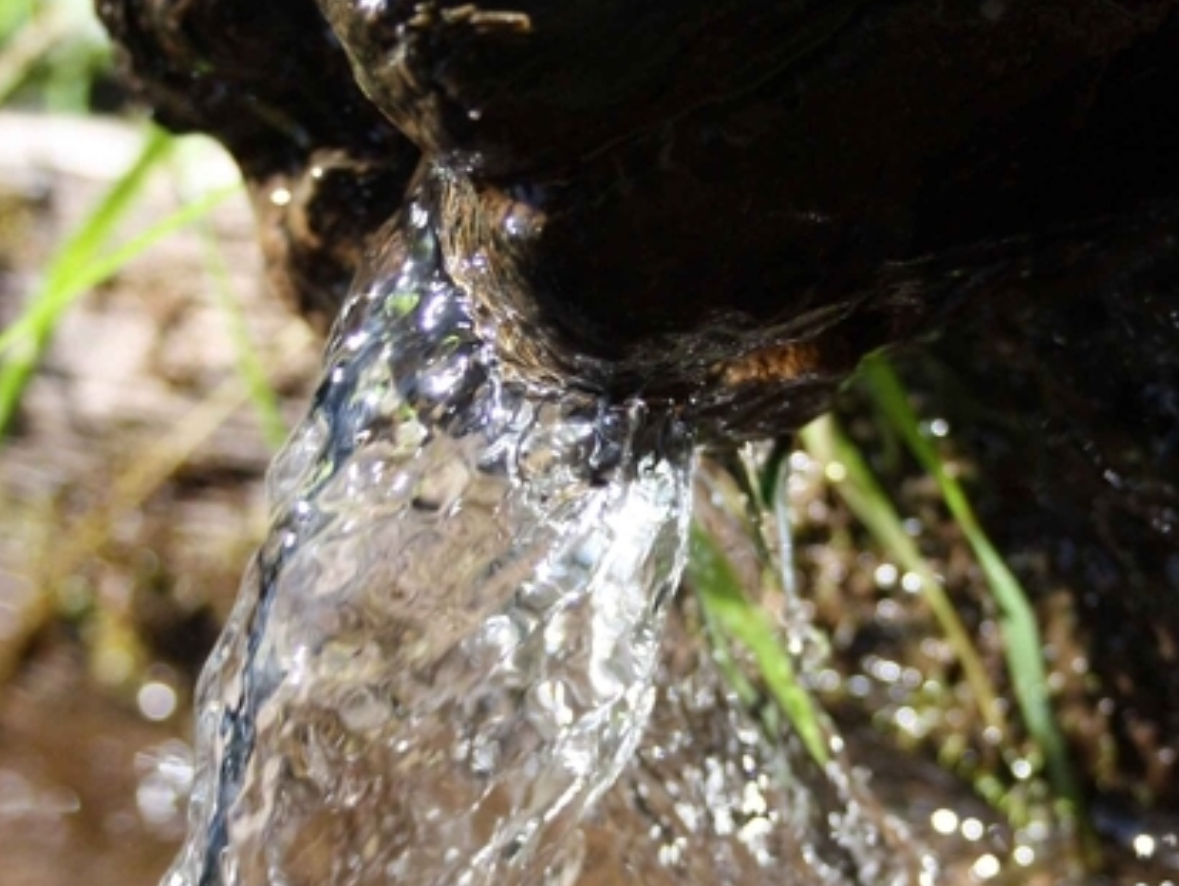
Query: please estimate depth for the blade of grass at <995, 582>
Result: 21.4 in
Query: How far is the blade of grass at <995, 582> from the falling water at <414, 850>?
Result: 3.8 in
Query: depth from camera for the falling water at <414, 850>
Result: 21.4 in
